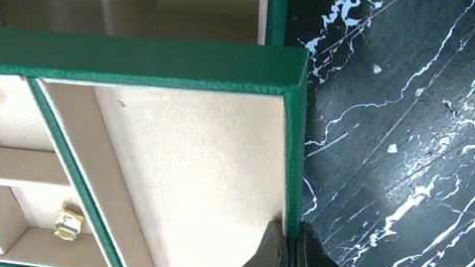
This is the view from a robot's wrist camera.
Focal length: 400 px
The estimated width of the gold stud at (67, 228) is 10 mm.
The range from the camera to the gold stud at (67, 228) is 159 mm.
